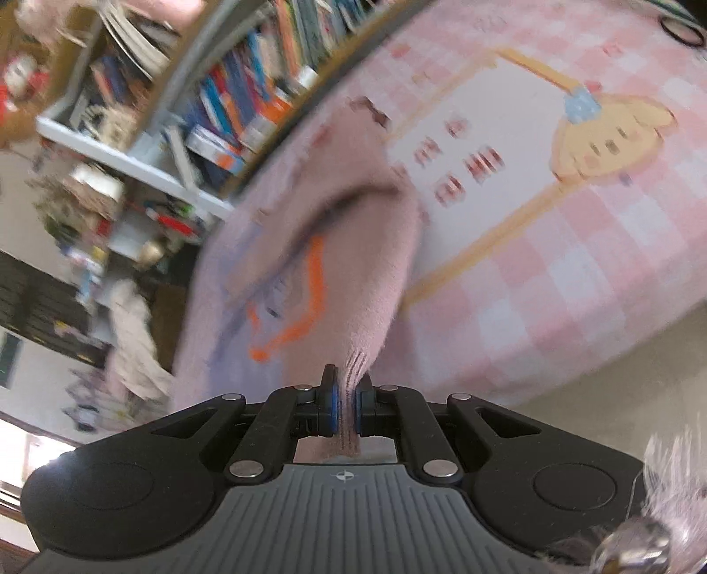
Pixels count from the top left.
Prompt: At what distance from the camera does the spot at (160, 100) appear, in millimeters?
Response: about 610 mm

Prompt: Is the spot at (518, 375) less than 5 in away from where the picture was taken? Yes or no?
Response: no

